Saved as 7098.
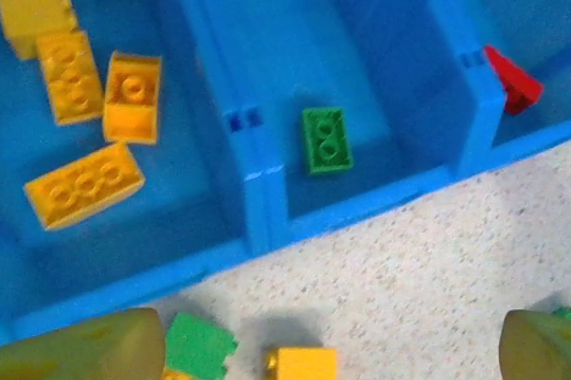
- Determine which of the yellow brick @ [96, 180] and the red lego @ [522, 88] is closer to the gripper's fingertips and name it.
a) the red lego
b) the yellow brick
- b
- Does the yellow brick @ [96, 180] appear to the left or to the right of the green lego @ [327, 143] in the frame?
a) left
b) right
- a
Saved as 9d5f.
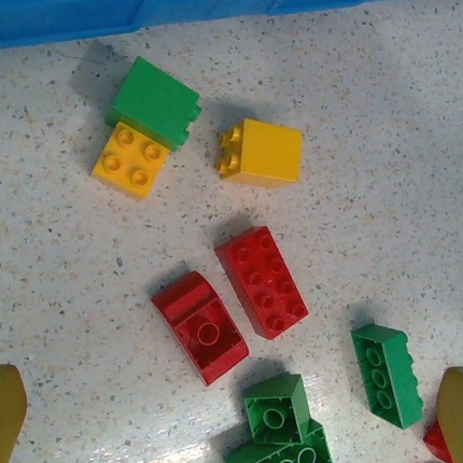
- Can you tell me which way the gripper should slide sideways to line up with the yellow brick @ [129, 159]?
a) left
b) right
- a
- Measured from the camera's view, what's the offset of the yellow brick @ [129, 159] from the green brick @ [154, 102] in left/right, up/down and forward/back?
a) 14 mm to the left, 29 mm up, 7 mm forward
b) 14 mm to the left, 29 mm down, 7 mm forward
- b
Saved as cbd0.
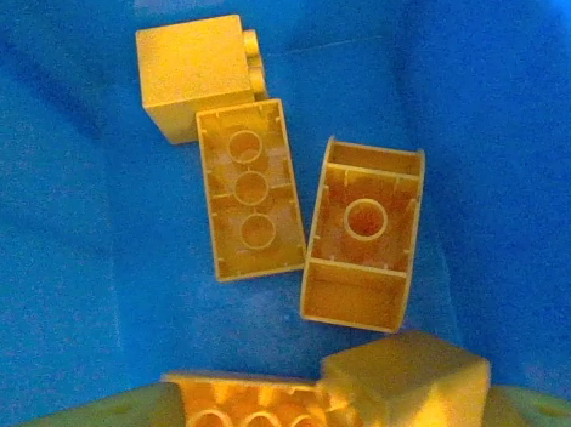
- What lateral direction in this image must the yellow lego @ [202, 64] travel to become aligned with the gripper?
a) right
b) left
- a
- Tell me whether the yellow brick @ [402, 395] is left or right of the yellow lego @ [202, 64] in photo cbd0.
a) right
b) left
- a
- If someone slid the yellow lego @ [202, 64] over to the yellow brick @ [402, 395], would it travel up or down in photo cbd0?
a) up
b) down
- b
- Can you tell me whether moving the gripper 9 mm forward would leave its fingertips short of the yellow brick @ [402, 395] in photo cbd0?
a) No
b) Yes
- b
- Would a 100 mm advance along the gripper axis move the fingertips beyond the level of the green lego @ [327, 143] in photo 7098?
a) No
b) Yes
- a
